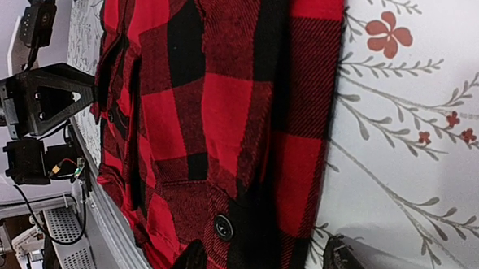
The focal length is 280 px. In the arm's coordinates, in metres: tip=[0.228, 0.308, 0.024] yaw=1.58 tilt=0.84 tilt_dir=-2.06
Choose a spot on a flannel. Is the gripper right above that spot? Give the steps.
Flannel: at (222, 12)
Spot straight below the gripper: (273, 245)
Gap right in the picture ≈ -0.023 m
Gap up in the picture ≈ 0.090 m
Picture right, in the arm's axes = (cos(yaw), sin(yaw)) = (cos(1.58), sin(1.58)) = (-0.009, 1.000)
Picture up, in the arm's axes = (-sin(yaw), cos(yaw)) = (-1.000, -0.009)
Move = gap right · picture right + gap up · picture up = -0.023 · (-0.009, 1.000) + 0.090 · (-1.000, -0.009) = (-0.090, -0.024) m
Goal = tip + move = (0.228, 0.308) + (-0.090, -0.024) = (0.138, 0.284) m
Length of the move = √((-0.090)² + (-0.024)²) = 0.093 m
Lined up (within 0.02 m)? 0.093 ≥ 0.02, so no
